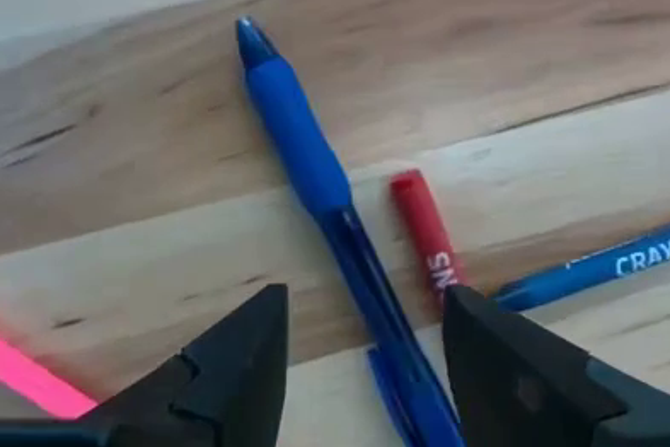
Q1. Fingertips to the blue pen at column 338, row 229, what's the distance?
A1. The fingertips are 2.6 cm from the blue pen at column 338, row 229.

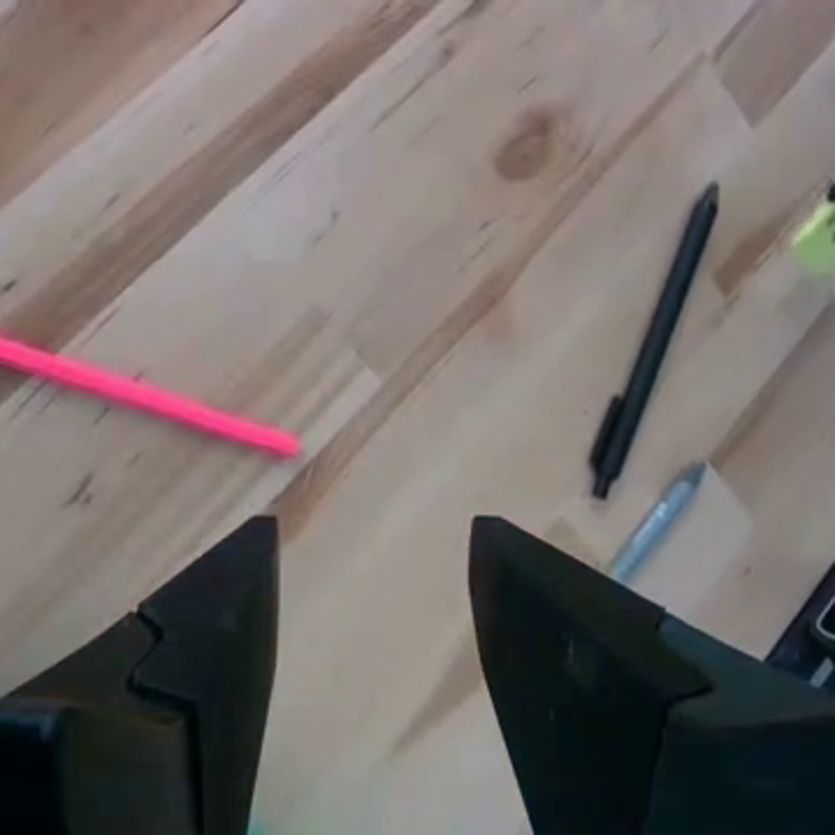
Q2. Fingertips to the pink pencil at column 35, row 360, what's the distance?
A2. The fingertips are 17.2 cm from the pink pencil at column 35, row 360.

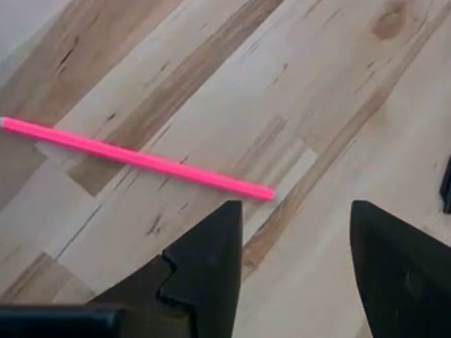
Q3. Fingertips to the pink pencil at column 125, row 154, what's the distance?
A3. The fingertips are 17.0 cm from the pink pencil at column 125, row 154.

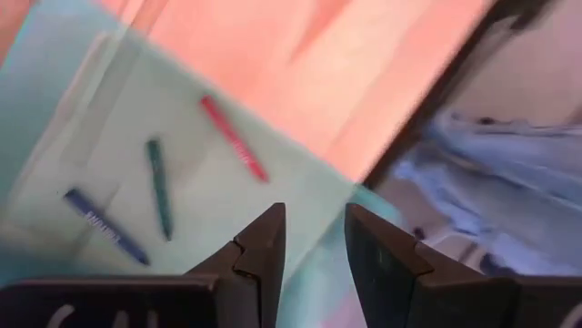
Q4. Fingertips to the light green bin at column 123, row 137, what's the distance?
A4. The fingertips are 18.1 cm from the light green bin at column 123, row 137.

